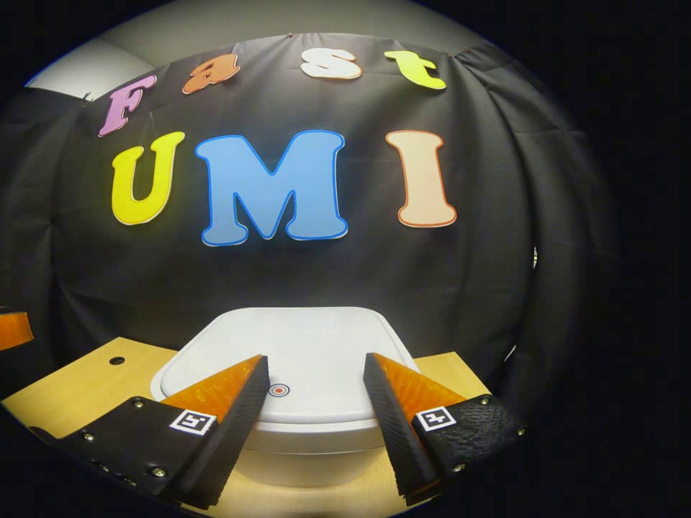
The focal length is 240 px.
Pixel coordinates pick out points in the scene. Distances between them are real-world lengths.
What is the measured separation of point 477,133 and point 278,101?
0.589 metres

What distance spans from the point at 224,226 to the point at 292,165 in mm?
213

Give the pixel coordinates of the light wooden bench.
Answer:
(76, 392)

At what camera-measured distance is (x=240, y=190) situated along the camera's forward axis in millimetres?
444

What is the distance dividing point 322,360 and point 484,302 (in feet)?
1.981

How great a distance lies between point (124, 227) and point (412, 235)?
75.9 centimetres

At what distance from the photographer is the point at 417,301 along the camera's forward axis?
0.559 m

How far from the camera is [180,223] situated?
437 millimetres

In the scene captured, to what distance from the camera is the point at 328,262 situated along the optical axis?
1.668ft

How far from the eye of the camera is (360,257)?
52.0 centimetres

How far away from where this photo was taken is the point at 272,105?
434 mm

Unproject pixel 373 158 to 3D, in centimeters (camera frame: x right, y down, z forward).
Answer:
(7.3, -26.6, 49.4)

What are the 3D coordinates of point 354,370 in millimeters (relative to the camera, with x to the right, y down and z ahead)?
(9, 98, 160)

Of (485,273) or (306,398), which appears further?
(485,273)

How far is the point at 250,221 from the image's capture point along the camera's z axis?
1.515 feet

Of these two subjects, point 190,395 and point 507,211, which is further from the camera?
point 507,211

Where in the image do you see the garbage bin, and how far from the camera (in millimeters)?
(293, 403), 118 millimeters

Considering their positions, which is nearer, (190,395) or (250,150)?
(190,395)

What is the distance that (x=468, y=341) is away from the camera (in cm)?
60.2

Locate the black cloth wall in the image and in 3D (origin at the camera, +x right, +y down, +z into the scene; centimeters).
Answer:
[494,288], at (45.2, 9.6, 58.4)
